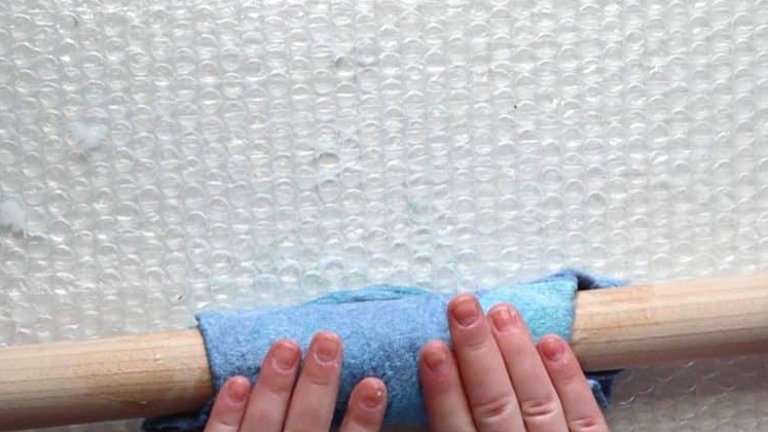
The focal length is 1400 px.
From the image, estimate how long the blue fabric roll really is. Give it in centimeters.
Approx. 21.5 cm
